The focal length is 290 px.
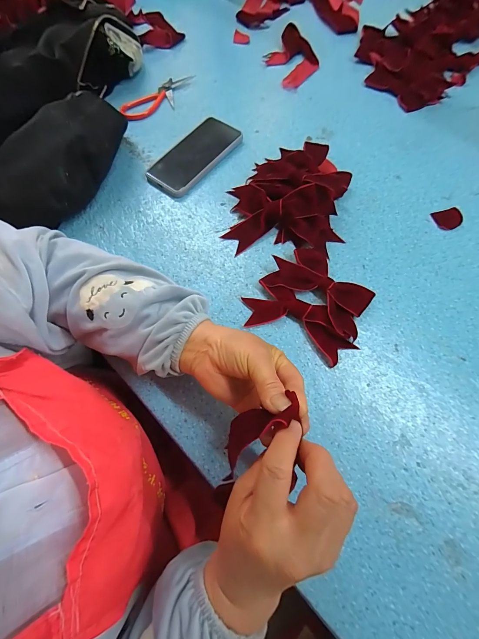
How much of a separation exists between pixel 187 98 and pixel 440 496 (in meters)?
0.706

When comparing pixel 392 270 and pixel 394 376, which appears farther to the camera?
pixel 392 270

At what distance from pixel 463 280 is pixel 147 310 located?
39.7 centimetres

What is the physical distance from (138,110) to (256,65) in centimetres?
25.3

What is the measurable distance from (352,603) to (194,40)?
93.7 centimetres

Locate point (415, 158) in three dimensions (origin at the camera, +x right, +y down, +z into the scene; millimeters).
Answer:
(280, -257, 459)

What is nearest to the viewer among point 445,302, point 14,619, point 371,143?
point 14,619

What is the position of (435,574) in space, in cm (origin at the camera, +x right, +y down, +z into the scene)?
(18.1, 23.4, 26.6)

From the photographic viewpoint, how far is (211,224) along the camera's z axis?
42.6 centimetres

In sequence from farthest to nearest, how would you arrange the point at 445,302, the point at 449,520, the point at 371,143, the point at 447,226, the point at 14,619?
the point at 371,143
the point at 447,226
the point at 445,302
the point at 449,520
the point at 14,619

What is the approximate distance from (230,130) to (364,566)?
59.6 cm

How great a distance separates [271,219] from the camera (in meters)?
0.405

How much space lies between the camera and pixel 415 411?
1.049 ft

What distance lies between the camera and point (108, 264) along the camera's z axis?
295mm

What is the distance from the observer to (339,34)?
0.592 meters

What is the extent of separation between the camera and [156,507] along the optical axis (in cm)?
30.6

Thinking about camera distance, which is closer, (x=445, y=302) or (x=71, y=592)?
(x=71, y=592)

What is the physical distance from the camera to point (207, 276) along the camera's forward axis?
0.393 meters

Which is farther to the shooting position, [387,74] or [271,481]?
[387,74]

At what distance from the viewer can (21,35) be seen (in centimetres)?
46.7

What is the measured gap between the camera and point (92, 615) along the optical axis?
18.9cm

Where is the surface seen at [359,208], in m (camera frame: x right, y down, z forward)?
(0.179, -0.166, 0.429)
